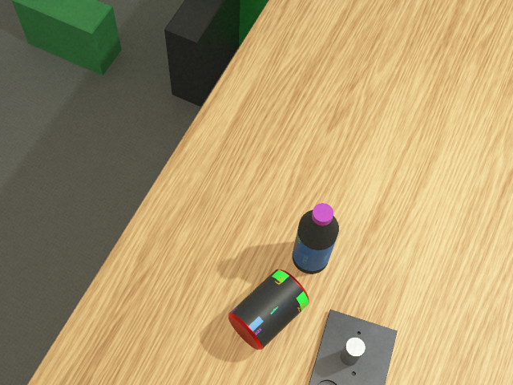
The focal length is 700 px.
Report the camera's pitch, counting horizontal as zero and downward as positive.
63°
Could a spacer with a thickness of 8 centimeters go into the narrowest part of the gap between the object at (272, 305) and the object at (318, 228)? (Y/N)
N
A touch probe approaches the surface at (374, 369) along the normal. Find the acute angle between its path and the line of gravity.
0°
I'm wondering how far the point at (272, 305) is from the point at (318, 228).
14 centimeters
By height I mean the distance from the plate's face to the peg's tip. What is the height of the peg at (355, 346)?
6 centimeters
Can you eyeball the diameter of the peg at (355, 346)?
3 centimeters
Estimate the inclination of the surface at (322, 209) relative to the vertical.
90°
